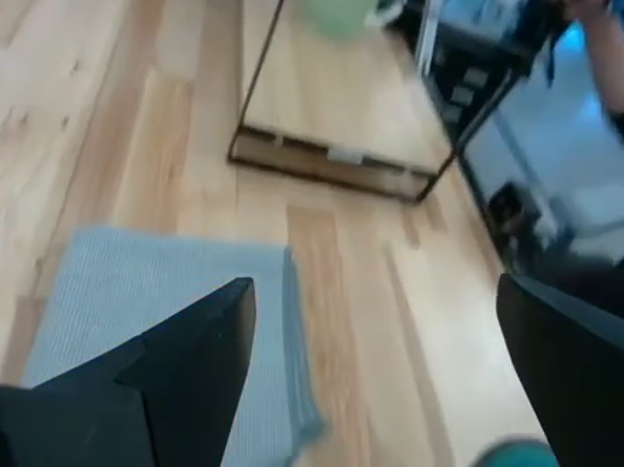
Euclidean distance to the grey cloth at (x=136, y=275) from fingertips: 21 centimeters
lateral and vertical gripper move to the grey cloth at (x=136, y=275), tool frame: left: 13 centimeters and down: 7 centimeters
